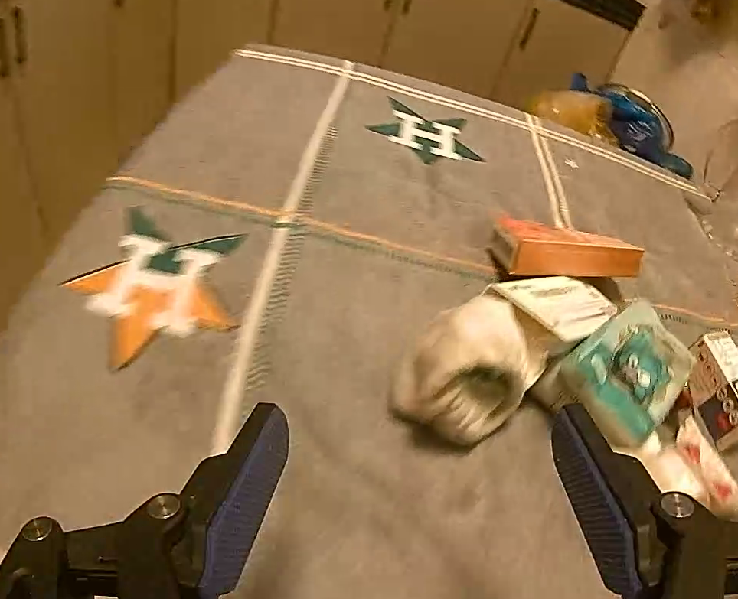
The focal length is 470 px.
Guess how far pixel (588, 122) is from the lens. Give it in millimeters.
800 millimeters
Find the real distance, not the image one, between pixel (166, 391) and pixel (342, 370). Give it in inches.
3 inches
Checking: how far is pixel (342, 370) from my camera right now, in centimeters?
23 centimeters
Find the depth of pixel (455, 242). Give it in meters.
0.31 meters
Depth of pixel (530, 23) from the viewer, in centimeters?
116 centimeters
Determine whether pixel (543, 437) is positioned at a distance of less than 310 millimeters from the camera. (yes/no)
yes
